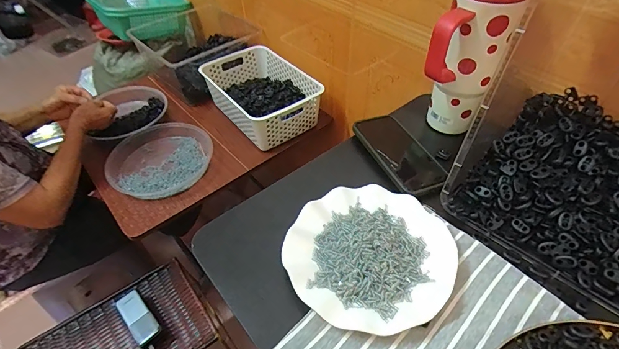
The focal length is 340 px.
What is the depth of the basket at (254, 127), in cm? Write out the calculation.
Edge pixels: (226, 55), (304, 132)
True span: about 29.1 cm
Span in the image = sqrt((304 - 226)^2 + (132 - 55)^2) = 110 px
Depth = focal length * true span / span in the image = 340 * 29.1 / 110 = 89.9 cm
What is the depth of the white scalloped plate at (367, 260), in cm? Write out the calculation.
Edge pixels: (280, 257), (458, 257)
True span: about 20.3 cm
Span in the image = 458 - 280 = 178 px
Depth = focal length * true span / span in the image = 340 * 20.3 / 178 = 38.8 cm
